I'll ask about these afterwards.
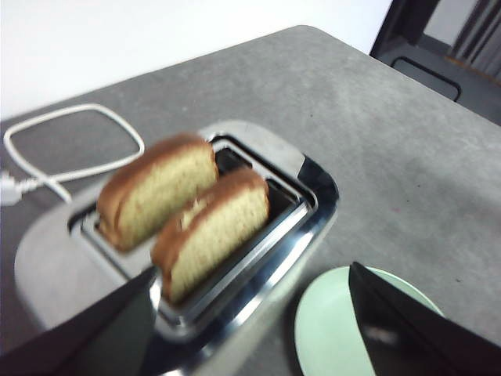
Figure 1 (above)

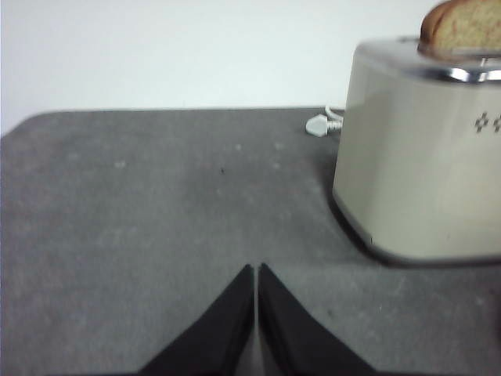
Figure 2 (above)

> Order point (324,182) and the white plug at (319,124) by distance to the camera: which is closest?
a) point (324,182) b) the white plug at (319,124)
a
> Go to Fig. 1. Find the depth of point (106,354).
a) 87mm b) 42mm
a
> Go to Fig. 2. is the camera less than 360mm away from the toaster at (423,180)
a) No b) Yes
b
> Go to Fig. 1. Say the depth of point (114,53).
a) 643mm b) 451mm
a
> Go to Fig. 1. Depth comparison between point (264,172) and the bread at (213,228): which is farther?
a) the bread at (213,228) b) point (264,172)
b
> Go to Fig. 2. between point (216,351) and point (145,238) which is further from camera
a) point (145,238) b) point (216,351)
a
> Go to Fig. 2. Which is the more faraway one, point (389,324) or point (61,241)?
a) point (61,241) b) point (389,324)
a
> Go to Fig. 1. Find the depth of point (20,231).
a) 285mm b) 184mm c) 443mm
c
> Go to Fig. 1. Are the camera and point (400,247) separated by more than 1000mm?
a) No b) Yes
a
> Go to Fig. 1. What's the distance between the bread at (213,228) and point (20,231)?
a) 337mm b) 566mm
a
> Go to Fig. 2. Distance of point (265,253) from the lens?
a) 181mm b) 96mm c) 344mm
c
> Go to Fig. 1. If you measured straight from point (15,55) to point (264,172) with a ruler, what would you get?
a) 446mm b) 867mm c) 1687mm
a
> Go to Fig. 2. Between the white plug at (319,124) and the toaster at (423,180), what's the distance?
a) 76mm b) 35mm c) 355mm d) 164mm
c
